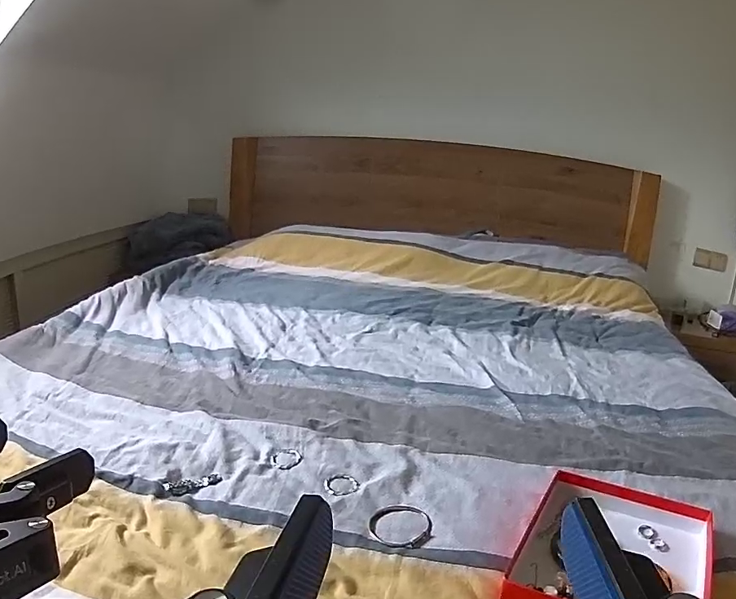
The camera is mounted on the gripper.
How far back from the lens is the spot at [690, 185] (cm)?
185.4 centimeters
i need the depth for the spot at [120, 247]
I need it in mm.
2154 millimeters
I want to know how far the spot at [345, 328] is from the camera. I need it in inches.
46.9 inches
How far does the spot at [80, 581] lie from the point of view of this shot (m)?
0.392 meters
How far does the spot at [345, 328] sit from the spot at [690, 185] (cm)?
170.6 centimeters
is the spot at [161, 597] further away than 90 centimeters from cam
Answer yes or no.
No
